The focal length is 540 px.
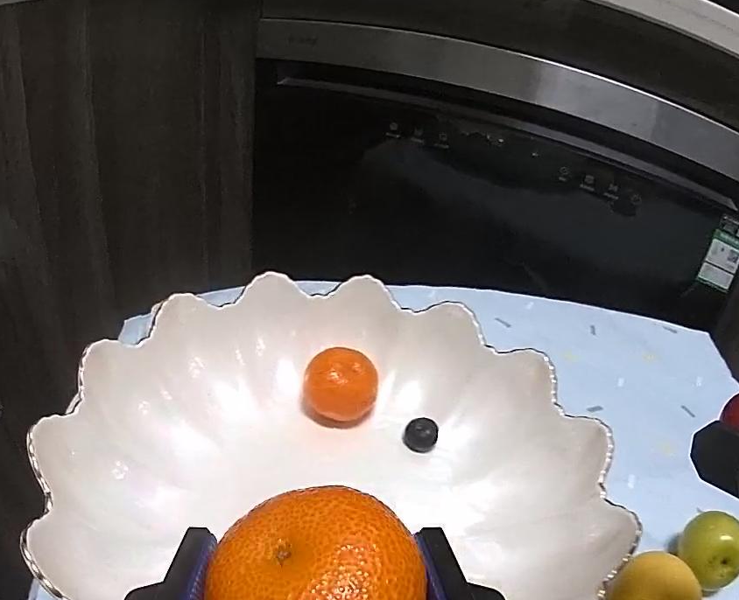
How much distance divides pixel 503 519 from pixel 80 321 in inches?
16.83

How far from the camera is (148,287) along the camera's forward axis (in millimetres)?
581

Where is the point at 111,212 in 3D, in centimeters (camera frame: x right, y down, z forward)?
(-25.0, -9.6, 48.8)

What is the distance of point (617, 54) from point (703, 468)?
0.46 meters

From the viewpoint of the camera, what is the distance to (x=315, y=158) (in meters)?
0.62

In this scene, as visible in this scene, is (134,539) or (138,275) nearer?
(134,539)

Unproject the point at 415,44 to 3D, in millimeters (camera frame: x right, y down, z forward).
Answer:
(52, -269, 518)

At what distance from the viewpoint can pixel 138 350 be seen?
273 mm

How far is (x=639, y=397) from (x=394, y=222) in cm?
34.1

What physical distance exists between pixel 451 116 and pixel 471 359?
1.046ft

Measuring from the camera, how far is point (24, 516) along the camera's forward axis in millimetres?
433

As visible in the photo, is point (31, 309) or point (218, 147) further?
point (218, 147)

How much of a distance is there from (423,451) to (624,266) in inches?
14.80

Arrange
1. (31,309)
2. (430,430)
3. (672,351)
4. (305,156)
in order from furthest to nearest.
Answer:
(305,156)
(672,351)
(31,309)
(430,430)

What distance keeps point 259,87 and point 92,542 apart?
538 millimetres

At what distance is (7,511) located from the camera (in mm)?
409

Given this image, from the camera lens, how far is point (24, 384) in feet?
1.37

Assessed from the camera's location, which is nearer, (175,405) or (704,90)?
(175,405)

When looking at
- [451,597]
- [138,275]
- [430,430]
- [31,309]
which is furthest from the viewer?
[138,275]

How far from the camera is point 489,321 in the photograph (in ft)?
1.50

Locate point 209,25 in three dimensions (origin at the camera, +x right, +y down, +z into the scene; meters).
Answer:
(-0.170, -0.324, 0.546)

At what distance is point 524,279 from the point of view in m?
0.61

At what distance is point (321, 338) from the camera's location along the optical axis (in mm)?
339
